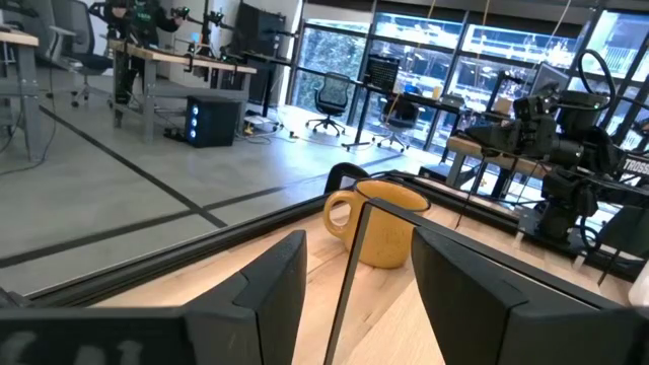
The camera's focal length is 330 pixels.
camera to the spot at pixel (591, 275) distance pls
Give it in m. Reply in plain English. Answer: Looks like 0.59 m.
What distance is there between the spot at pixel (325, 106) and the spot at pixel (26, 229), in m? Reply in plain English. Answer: Estimated: 3.49 m.
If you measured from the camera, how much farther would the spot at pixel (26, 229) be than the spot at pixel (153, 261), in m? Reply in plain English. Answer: Around 1.15 m deeper.
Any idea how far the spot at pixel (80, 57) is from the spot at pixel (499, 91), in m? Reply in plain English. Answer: Around 4.16 m, point to point.
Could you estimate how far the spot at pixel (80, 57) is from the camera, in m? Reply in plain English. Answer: The depth is 3.23 m.
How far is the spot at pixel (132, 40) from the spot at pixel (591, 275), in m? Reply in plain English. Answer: Close to 3.26 m.
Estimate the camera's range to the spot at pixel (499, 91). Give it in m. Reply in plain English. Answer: Approximately 3.21 m.
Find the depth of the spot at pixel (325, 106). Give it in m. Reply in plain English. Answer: 4.45 m, roughly.
